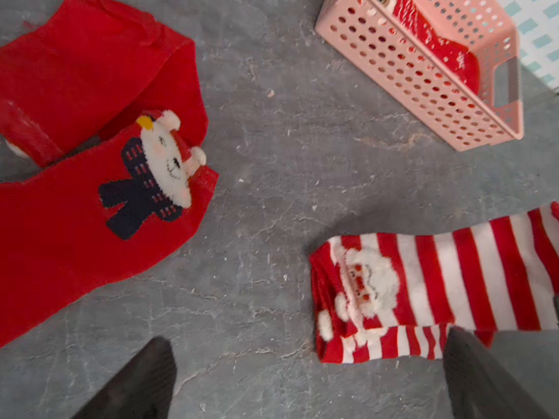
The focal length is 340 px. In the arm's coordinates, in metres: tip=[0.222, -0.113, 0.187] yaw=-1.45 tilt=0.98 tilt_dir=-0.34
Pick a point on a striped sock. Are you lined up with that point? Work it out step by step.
Striped sock: at (481, 279)
Going straight down, the gripper lands at: (164, 329)
Gap right in the picture ≈ 0.210 m
Gap up in the picture ≈ 0.032 m
Picture right, in the arm's axes = (cos(yaw), sin(yaw)) = (cos(-1.45), sin(-1.45)) = (0.121, -0.993)
Picture up, in the arm's axes = (-sin(yaw), cos(yaw)) = (0.993, 0.121)
Move = gap right × picture right + gap up × picture up = 0.210 × (0.121, -0.993) + 0.032 × (0.993, 0.121) = (0.057, -0.205) m
Goal = tip + move = (0.222, -0.113) + (0.057, -0.205) = (0.279, -0.318) m
Distance to move = √(0.057² + (-0.205)²) = 0.213 m
Lined up (within 0.02 m)? 0.213 ≥ 0.02, so no
